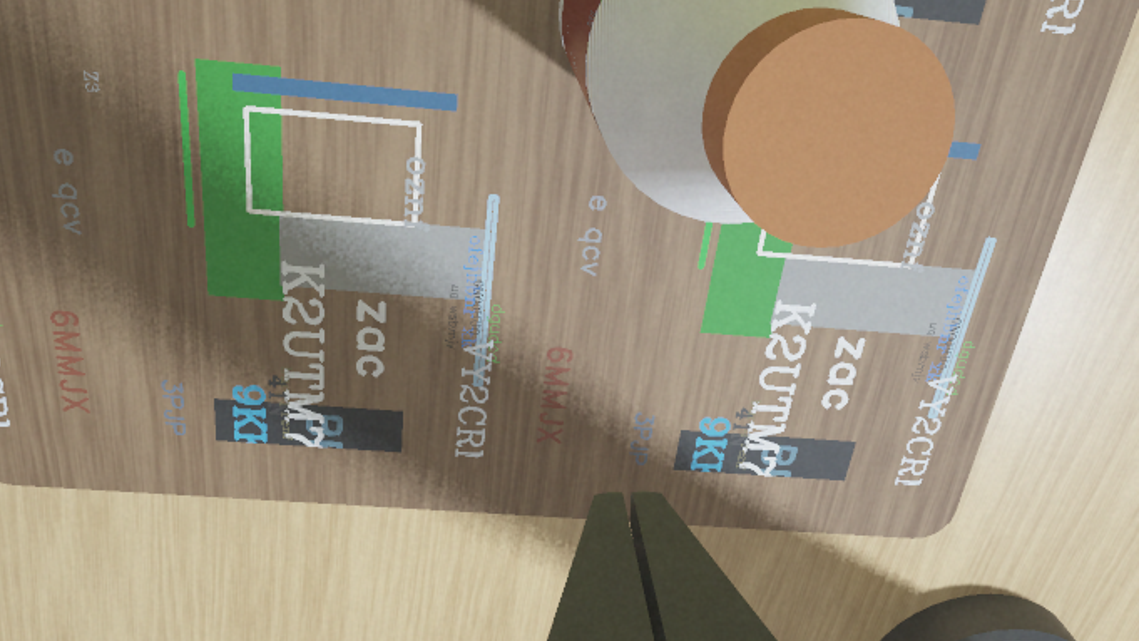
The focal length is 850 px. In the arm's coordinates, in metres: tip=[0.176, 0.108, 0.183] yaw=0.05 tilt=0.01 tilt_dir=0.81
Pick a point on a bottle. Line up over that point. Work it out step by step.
Bottle: at (785, 96)
Where the gripper would land: (544, 109)
Gap right in the image ≈ 0.024 m
Gap up in the image ≈ 0.032 m
Image right, in the arm's axes = (cos(yaw), sin(yaw)) = (cos(0.05), sin(0.05)) = (0.999, 0.050)
Image up, in the arm's axes = (-sin(yaw), cos(yaw)) = (-0.050, 0.999)
Move = gap right · image right + gap up · image up = 0.024 · (0.999, 0.050) + 0.032 · (-0.050, 0.999) = (0.022, 0.033) m
Goal = tip + move = (0.176, 0.108) + (0.022, 0.033) = (0.198, 0.141) m
Length of the move = √(0.022² + 0.033²) = 0.040 m
Lined up already (within 0.02 m)? 0.040 ≥ 0.02, so no
